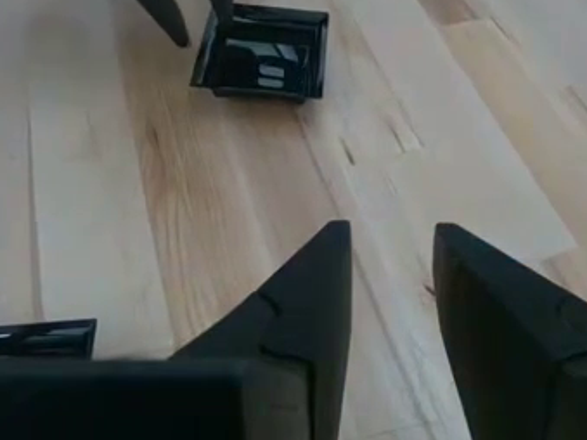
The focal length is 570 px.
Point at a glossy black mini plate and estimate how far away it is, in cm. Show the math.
Location: (260, 58)
Edges: (202, 48), (325, 56)
Apparent size = √((325 − 202)² + (56 − 48)²) = 123 px
Actual size ≈ 6.3 cm
Distance = focal length × actual size / apparent size = 570 × 6.3 / 123 = 29.2 cm
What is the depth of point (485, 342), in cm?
7.9
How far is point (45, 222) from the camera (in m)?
0.23
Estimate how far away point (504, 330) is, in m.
0.07
